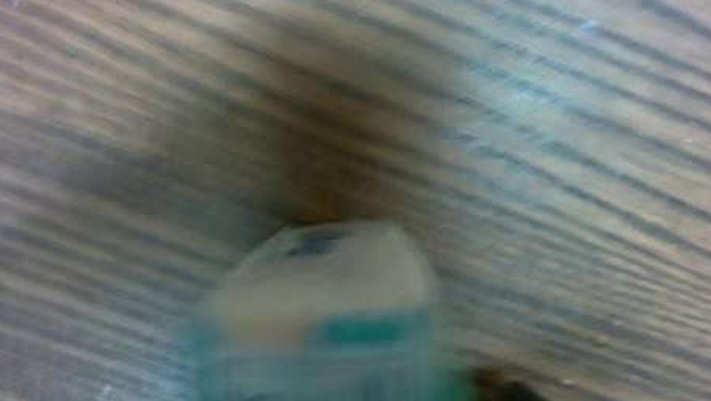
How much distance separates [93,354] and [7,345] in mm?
16

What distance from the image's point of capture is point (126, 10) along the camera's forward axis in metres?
0.09

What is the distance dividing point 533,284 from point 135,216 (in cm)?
7.5

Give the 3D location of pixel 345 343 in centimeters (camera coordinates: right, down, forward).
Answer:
(-0.1, 2.0, 7.0)

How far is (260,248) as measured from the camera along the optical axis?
0.302 ft

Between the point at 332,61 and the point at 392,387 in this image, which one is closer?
the point at 392,387

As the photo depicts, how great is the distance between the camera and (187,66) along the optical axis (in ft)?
0.30

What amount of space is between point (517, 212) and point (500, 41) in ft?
0.10

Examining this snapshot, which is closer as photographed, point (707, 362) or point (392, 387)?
point (392, 387)

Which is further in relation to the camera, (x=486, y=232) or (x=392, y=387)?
(x=486, y=232)

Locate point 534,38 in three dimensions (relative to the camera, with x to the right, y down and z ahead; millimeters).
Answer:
(32, -28, 88)

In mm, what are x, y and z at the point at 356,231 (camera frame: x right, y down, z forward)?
(0, 6, 93)

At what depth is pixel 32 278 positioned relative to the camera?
0.319ft

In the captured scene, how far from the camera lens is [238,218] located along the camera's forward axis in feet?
0.31

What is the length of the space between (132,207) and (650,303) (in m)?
0.10

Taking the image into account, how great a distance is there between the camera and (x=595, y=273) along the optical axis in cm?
9.3

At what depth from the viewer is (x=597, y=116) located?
89 mm

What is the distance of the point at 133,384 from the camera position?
99mm

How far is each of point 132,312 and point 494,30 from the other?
8.4 cm

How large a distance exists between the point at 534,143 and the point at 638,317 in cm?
4.0

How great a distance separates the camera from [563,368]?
0.313ft
